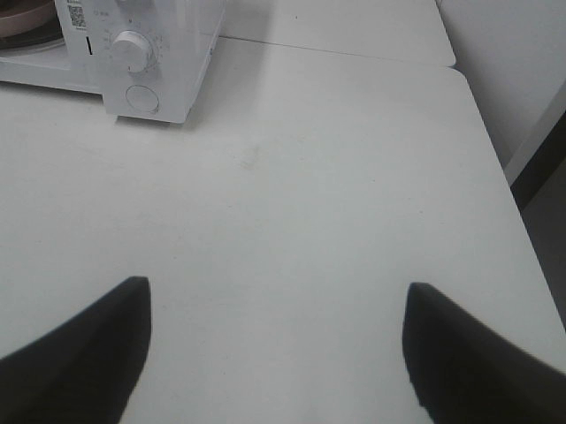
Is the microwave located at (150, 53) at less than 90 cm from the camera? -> Yes.
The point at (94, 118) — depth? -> About 53 cm.
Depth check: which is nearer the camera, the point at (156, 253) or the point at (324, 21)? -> The point at (156, 253).
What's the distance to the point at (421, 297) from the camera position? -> About 11 cm.
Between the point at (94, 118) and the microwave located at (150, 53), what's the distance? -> About 13 cm.
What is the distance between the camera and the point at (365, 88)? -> About 62 cm.
